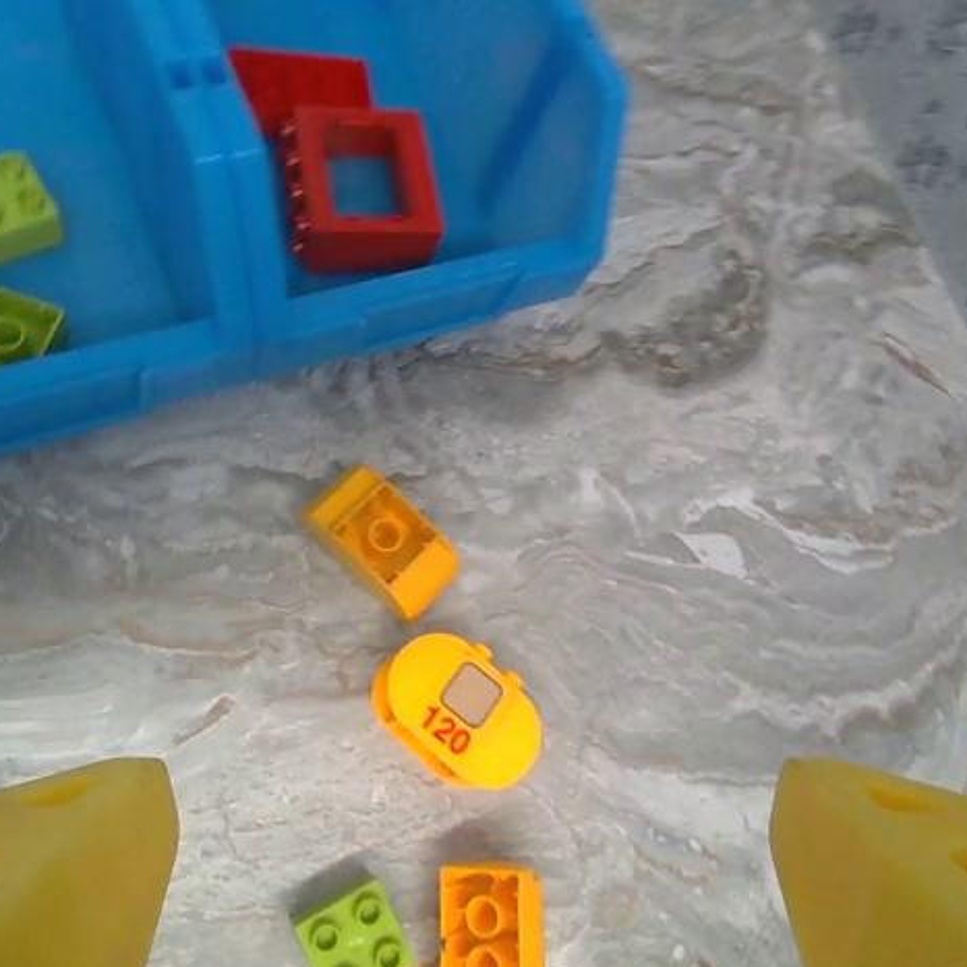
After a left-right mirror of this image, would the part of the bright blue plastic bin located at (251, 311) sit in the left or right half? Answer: right
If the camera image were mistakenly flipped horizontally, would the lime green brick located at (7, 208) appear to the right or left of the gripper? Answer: right
